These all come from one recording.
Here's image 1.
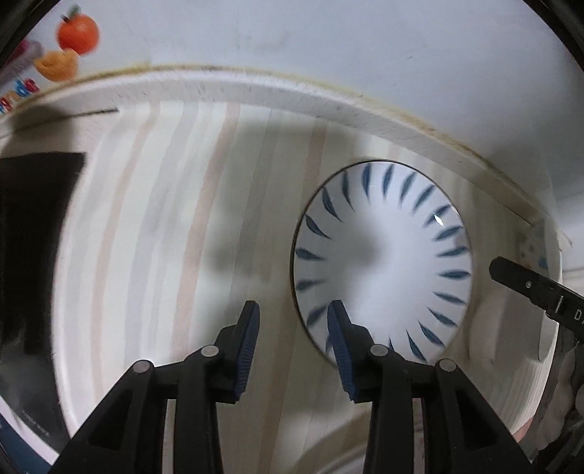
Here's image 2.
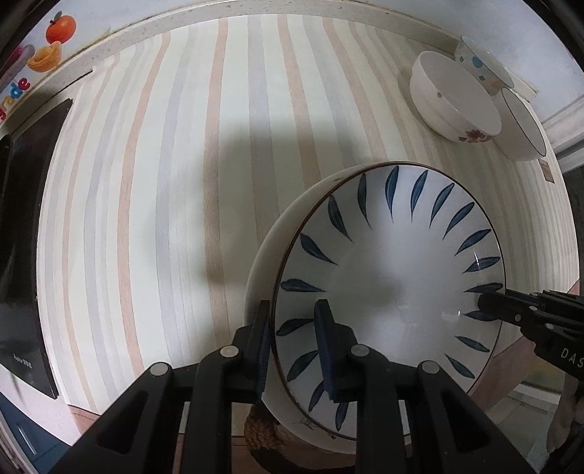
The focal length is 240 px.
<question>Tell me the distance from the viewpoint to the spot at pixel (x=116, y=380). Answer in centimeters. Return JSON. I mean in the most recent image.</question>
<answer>{"estimate_cm": 12.9}</answer>
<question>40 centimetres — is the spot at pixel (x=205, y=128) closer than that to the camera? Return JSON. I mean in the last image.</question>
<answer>{"estimate": true}</answer>
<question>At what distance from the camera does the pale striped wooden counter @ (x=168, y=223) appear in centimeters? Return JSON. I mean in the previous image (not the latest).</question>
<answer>{"estimate_cm": 15.9}</answer>
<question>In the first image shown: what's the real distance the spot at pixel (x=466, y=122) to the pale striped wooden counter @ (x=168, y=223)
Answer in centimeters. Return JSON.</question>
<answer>{"estimate_cm": 31.9}</answer>
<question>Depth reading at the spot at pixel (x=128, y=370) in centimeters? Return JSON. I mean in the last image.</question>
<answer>{"estimate_cm": 13.3}</answer>
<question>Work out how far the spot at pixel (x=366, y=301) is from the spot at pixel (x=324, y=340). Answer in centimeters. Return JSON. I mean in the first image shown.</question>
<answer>{"estimate_cm": 4.6}</answer>
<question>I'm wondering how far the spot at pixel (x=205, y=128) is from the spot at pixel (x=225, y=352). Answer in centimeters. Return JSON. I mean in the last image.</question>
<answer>{"estimate_cm": 17.7}</answer>
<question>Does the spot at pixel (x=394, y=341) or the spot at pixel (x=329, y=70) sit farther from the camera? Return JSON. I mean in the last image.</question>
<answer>{"estimate": "spot at pixel (x=329, y=70)"}</answer>
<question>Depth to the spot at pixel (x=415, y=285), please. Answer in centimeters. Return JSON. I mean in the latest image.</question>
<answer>{"estimate_cm": 14.1}</answer>
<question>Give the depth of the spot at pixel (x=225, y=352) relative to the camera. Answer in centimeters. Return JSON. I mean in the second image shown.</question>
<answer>{"estimate_cm": 7.2}</answer>
